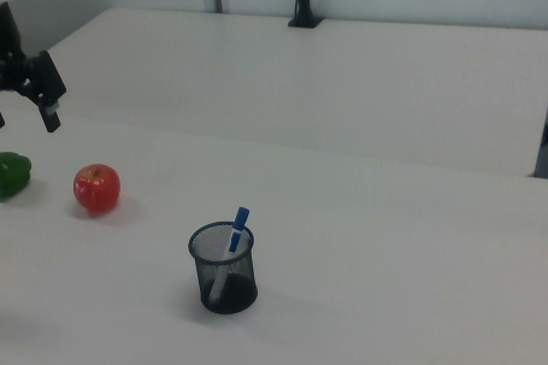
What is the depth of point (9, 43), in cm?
86.3
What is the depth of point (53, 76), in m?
0.884
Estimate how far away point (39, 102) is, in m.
0.894
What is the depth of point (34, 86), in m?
0.897
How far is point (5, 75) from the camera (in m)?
0.881
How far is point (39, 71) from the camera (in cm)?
86.4
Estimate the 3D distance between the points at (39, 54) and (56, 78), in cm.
3.6
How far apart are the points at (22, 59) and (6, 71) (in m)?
0.027
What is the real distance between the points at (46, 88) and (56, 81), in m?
0.020
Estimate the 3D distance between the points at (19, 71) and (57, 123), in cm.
8.0
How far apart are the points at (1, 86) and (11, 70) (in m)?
0.033
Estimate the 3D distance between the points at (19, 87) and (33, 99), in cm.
2.2
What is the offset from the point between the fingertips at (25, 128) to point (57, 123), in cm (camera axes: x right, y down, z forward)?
4.7, -0.4, -3.1
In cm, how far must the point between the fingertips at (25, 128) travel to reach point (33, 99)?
6.7
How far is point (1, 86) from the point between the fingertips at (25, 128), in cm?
6.9
